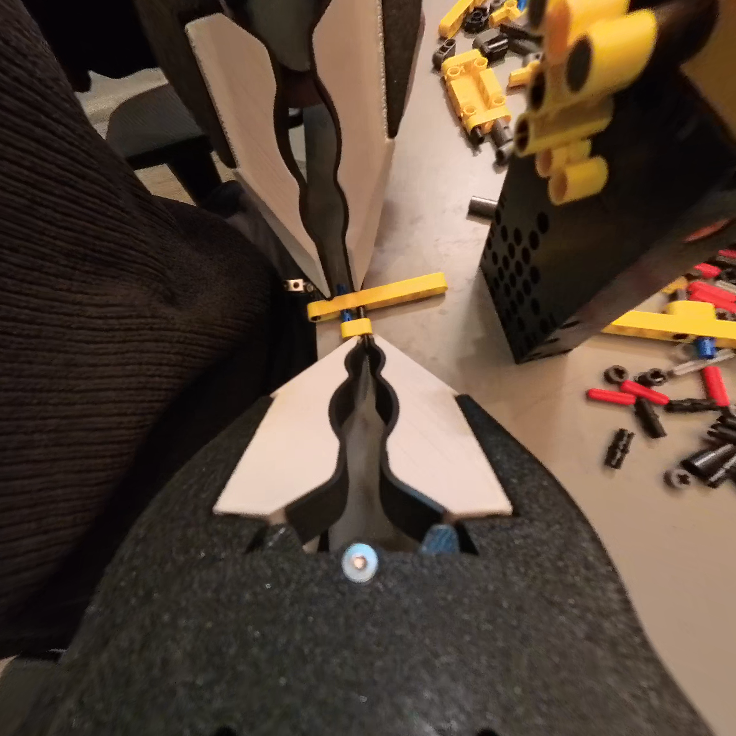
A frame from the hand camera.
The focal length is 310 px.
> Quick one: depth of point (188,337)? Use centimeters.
~16.5 centimeters
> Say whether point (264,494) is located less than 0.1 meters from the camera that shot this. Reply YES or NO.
YES
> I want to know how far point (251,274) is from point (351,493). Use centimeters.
~17.0 centimeters
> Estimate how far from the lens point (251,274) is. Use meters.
~0.225 meters
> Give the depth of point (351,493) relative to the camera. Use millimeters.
~138 millimeters
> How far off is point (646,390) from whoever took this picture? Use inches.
~4.9 inches
